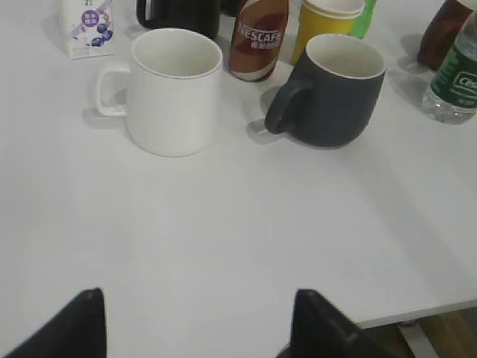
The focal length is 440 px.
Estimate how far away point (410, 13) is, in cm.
68.4
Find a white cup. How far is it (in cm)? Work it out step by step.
Location: (171, 108)
Endpoints: (151, 152), (164, 28)
Apparent size = √((164 - 151)² + (152 - 28)²) = 125 px
Real size ≈ 11.3 cm
Depth = focal length × real size / apparent size = 440 × 11.3 / 125 = 39.8 cm
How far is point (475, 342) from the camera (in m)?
0.347
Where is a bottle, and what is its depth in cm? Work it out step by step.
Location: (261, 23)
Endpoints: (233, 34), (281, 43)
Apparent size = √((281 - 233)² + (43 - 34)²) = 49 px
Real size ≈ 5.3 cm
Depth = focal length × real size / apparent size = 440 × 5.3 / 49 = 47.6 cm
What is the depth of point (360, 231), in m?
0.378
